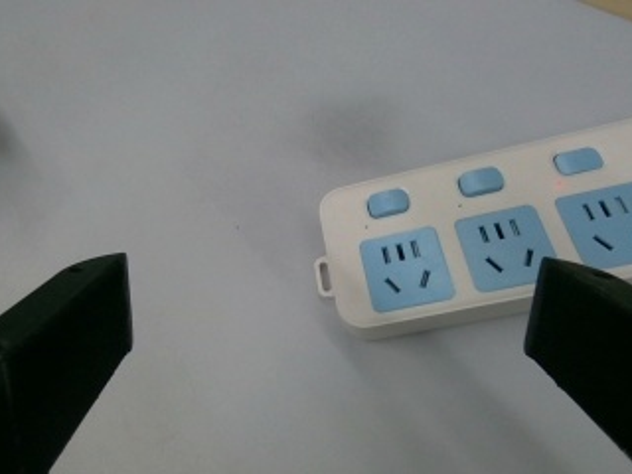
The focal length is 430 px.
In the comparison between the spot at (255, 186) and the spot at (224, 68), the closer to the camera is the spot at (255, 186).
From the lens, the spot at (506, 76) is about 0.256 metres away.
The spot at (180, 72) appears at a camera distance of 0.310 metres.
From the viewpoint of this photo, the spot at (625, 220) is 0.181 metres away.
